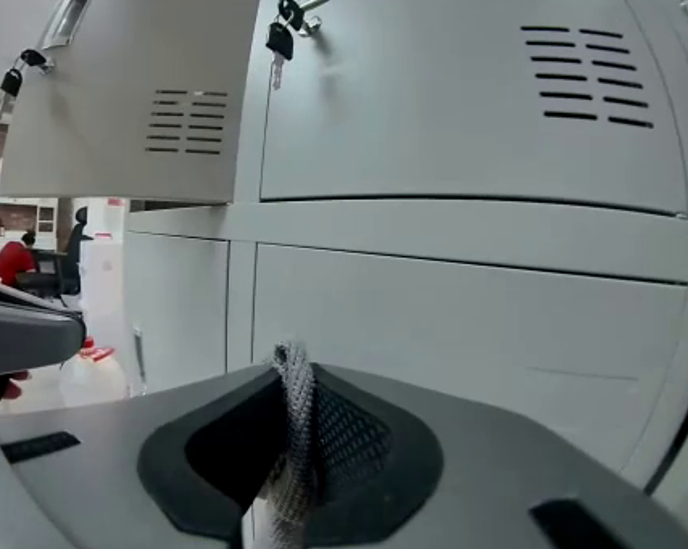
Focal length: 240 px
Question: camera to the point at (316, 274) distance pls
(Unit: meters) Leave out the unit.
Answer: 0.150

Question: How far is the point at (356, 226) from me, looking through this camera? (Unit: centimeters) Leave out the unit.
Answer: 13.6

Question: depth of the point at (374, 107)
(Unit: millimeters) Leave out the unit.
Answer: 123

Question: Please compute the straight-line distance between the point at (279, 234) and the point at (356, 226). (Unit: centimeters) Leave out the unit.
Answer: 5.6

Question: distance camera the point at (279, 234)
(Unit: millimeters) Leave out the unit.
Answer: 159

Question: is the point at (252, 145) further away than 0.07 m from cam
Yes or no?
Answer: yes

